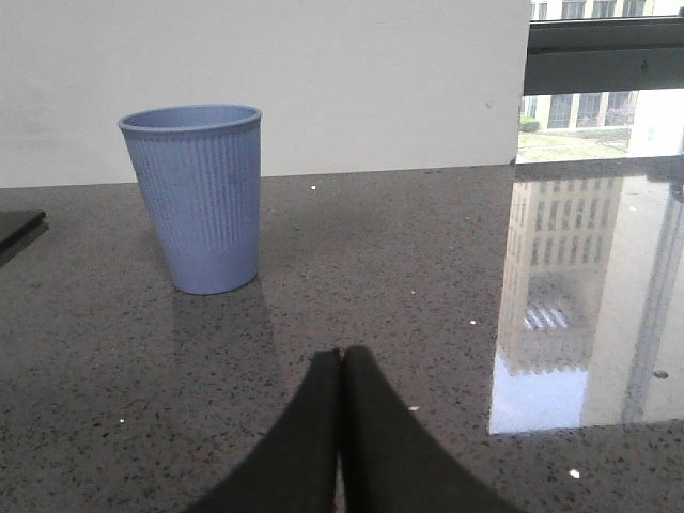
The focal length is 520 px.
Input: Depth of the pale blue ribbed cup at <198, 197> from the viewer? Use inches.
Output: Approximately 11.6 inches.
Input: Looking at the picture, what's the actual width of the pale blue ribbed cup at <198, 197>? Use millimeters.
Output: My estimate is 67 millimeters.
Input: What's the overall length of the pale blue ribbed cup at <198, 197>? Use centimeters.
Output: Maybe 12.2 centimeters.
